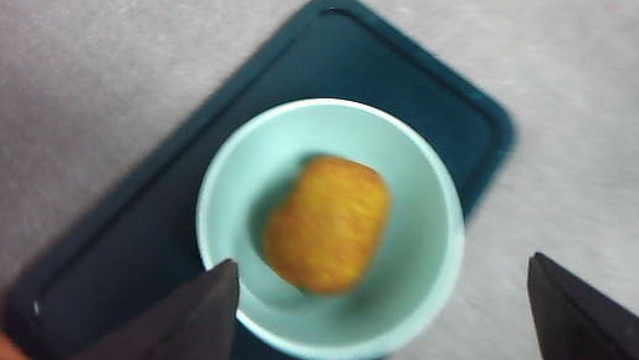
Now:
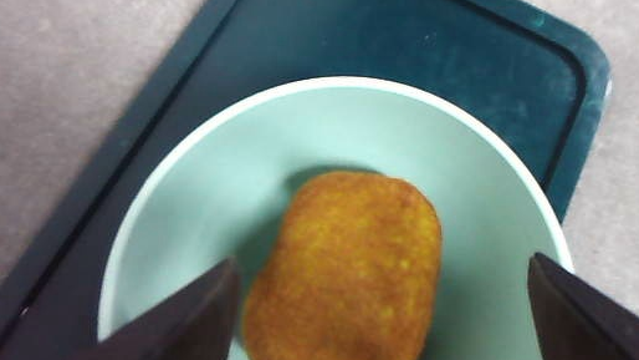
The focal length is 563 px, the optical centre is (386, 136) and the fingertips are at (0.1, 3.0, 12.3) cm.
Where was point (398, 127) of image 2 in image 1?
[374, 137]
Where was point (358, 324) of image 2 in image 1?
[335, 239]
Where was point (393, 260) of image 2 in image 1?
[360, 209]
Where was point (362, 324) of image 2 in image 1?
[337, 239]
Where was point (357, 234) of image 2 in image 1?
[341, 191]
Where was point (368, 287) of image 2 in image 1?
[343, 220]
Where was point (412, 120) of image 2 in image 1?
[383, 133]
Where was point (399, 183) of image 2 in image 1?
[368, 169]
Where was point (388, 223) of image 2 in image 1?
[359, 188]
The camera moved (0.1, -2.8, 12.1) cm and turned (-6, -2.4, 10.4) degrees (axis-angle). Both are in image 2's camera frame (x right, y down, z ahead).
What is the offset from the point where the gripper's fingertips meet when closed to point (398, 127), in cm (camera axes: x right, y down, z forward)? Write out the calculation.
Same point in image 1: (374, 137)
Lens distortion: small
With the camera's turn undone = (374, 137) rotated by (6, 2.4, -10.4) degrees = (392, 78)
Parallax in y = 78 - 127 = -49 px
Pixels from centre = 78 - 136 = -58 px
Depth = (focal length * move down - pixels from centre * move ahead) / parallax = (563 * (-2.8) - (-58) * 12.1) / (-49) = (-1576.4 - (-701.8)) / (-49) = -874.6 / (-49) = 17.8 cm
Right of the camera = (x - centre x) * depth / focal length = (398 - 386) * 17.8 / 563 = 0.4 cm
Down from the camera = (y - centre y) * depth / focal length = (127 - 136) * 17.8 / 563 = -0.3 cm
From the fingertips = (right, down, depth) - fingertips = (0.4, -0.3, 17.8) - (0.1, 3.0, 12.3) = (0.3, -3.3, 5.5) cm
Between the fingers? no
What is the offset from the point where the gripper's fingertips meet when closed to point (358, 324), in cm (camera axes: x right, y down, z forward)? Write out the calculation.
Same point in image 1: (335, 239)
Lens distortion: small
With the camera's turn undone = (335, 239) rotated by (6, 2.4, -10.4) degrees = (373, 184)
Parallax in y = 184 - 324 = -140 px
Pixels from centre = 184 - 136 = 48 px
Depth = (focal length * move down - pixels from centre * move ahead) / parallax = (563 * (-2.8) - 48 * 12.1) / (-140) = (-1576.4 - 580.8) / (-140) = -2157.2 / (-140) = 15.4 cm
Right of the camera = (x - centre x) * depth / focal length = (358 - 386) * 15.4 / 563 = -0.8 cm
Down from the camera = (y - centre y) * depth / focal length = (324 - 136) * 15.4 / 563 = 5.1 cm
From the fingertips = (right, down, depth) - fingertips = (-0.8, 5.1, 15.4) - (0.1, 3.0, 12.3) = (-0.9, 2.1, 3.1) cm
Between the fingers? no
